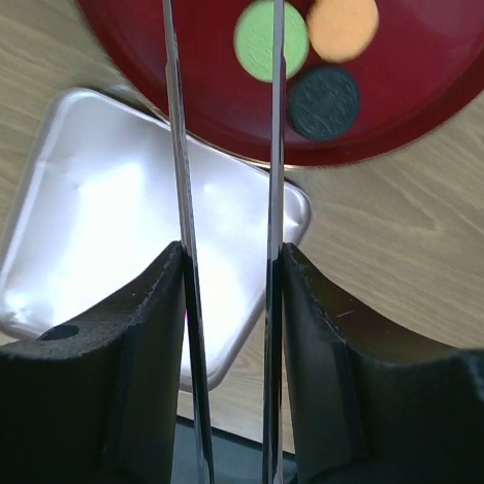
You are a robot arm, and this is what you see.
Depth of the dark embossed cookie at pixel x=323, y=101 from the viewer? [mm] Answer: Approx. 245 mm
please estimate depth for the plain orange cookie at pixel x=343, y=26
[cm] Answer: Approx. 23.0 cm
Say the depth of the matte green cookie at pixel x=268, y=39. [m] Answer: Approx. 0.233 m
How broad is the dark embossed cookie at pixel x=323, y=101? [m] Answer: Approx. 0.044 m
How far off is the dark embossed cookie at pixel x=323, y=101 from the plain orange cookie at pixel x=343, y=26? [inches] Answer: Approx. 1.7 in
